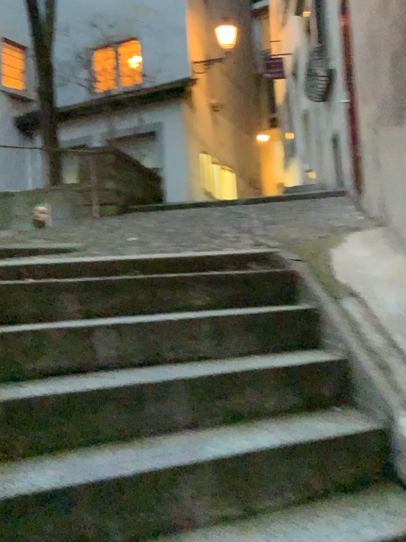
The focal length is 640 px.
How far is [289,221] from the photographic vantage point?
460 cm

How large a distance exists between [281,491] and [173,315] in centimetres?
99

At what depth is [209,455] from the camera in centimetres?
187

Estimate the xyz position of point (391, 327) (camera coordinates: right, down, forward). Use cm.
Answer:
(74, 22, 250)

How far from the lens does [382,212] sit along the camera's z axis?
12.6 feet

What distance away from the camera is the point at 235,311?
8.80 ft

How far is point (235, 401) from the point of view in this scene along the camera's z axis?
2.21m

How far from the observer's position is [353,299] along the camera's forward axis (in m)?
2.79

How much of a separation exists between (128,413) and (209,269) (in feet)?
3.89

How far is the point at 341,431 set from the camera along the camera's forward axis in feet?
6.59

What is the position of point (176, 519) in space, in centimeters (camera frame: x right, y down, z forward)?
(-7, 65, 173)

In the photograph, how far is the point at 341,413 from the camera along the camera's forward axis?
7.23 ft

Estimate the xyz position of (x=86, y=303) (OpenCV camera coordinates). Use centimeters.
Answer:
(-48, 13, 265)

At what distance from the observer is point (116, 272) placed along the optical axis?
291cm

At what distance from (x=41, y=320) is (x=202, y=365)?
0.66m
